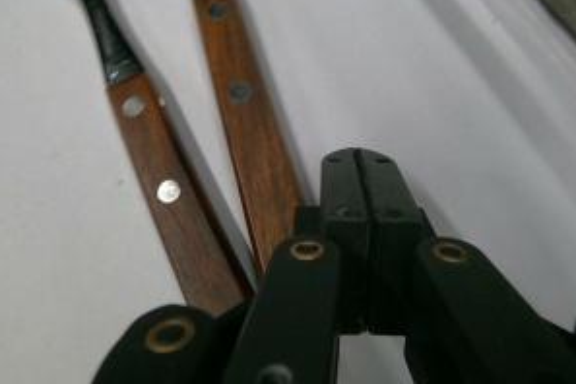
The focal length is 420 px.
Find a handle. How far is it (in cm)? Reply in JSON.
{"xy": [214, 282], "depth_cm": 9.0}
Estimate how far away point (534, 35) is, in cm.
12.4
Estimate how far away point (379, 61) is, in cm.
12.5
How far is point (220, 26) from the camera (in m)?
0.12
